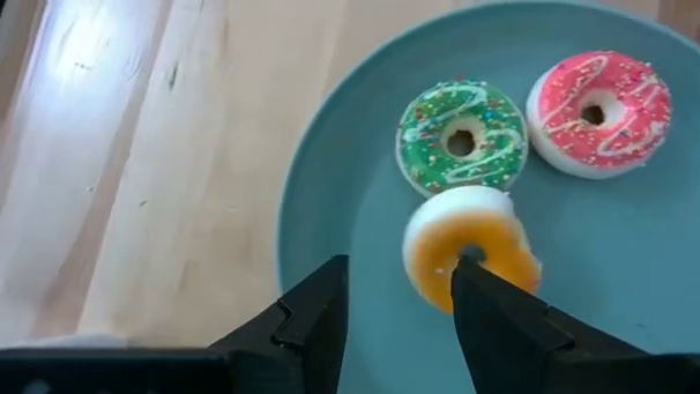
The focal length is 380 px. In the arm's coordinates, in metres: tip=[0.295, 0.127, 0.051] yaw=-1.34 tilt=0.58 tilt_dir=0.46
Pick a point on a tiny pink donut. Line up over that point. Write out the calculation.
Tiny pink donut: at (598, 103)
Where the gripper would land: (410, 278)
Gap right in the image ≈ 0.070 m
Gap up in the image ≈ 0.062 m
Image right, in the arm's axes = (cos(yaw), sin(yaw)) = (cos(-1.34), sin(-1.34)) = (0.229, -0.973)
Image up, in the arm's axes = (-sin(yaw), cos(yaw)) = (0.973, 0.229)
Move = gap right × image right + gap up × image up = 0.070 × (0.229, -0.973) + 0.062 × (0.973, 0.229) = (0.076, -0.054) m
Target = tip + move = (0.295, 0.127) + (0.076, -0.054) = (0.371, 0.073) m
Length of the move = √(0.076² + (-0.054)²) = 0.093 m
Lined up before moving (within 0.02 m)? 0.093 ≥ 0.02, so no
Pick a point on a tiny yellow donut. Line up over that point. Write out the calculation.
Tiny yellow donut: at (466, 218)
Where the gripper would land: (410, 278)
Gap right in the image ≈ 0.019 m
Gap up in the image ≈ 0.018 m
Image right, in the arm's axes = (cos(yaw), sin(yaw)) = (cos(-1.34), sin(-1.34)) = (0.229, -0.973)
Image up, in the arm's axes = (-sin(yaw), cos(yaw)) = (0.973, 0.229)
Move = gap right × image right + gap up × image up = 0.019 × (0.229, -0.973) + 0.018 × (0.973, 0.229) = (0.022, -0.014) m
Target = tip + move = (0.295, 0.127) + (0.022, -0.014) = (0.317, 0.113) m
Length of the move = √(0.022² + (-0.014)²) = 0.026 m
Lined up before moving (within 0.02 m)? 0.026 ≥ 0.02, so no
